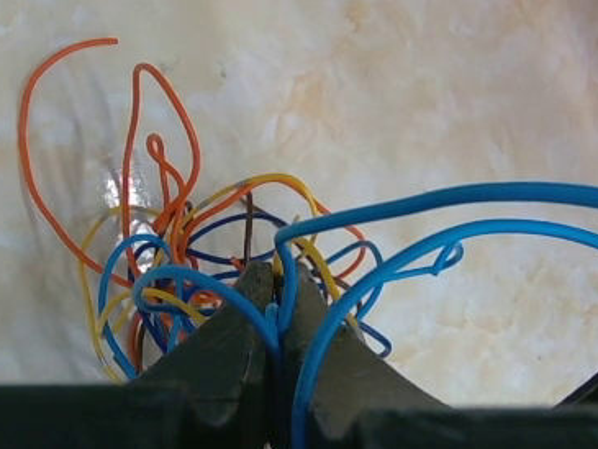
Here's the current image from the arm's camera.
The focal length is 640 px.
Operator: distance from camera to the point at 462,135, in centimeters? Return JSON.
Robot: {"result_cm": 30.4}
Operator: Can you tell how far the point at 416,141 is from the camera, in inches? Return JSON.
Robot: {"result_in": 11.2}
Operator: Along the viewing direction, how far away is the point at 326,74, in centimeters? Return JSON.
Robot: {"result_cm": 25.7}
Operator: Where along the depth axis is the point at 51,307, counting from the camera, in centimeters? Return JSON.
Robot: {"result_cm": 18.8}
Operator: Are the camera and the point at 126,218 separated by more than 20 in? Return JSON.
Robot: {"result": false}
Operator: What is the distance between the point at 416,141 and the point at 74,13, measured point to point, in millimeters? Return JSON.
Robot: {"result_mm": 155}
